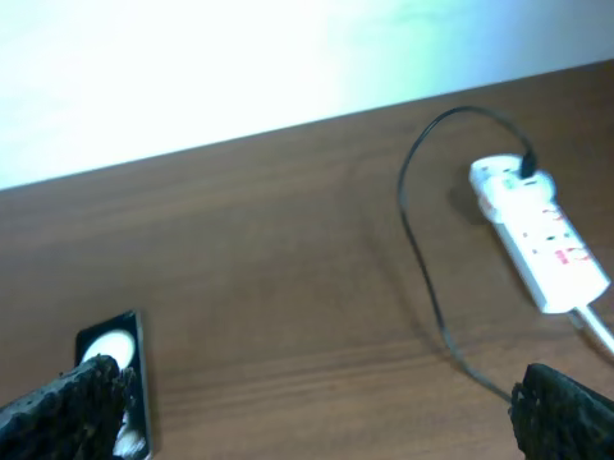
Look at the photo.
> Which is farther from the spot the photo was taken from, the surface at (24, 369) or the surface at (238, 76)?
Of the surface at (24, 369) and the surface at (238, 76), the one sitting further away is the surface at (238, 76).
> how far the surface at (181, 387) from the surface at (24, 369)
A string stretched from the surface at (181, 387) to the surface at (24, 369) would measure 7.4 inches.
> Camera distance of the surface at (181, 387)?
The camera sees the surface at (181, 387) at a depth of 16.4 inches.
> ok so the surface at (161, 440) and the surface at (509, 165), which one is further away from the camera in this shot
When the surface at (161, 440) and the surface at (509, 165) are compared by camera distance, the farther is the surface at (509, 165).
